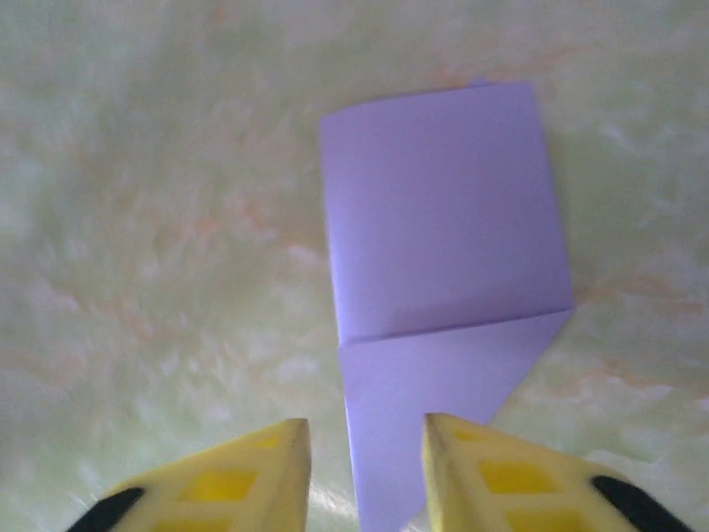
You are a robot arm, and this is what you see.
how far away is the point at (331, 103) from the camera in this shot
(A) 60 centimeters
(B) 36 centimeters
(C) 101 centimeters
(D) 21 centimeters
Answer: (D)
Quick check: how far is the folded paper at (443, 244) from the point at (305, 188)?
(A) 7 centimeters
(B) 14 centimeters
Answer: (A)
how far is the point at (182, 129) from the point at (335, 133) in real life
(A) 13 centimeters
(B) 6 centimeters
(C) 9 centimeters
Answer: (C)
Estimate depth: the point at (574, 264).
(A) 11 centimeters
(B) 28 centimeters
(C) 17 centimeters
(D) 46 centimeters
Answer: (C)
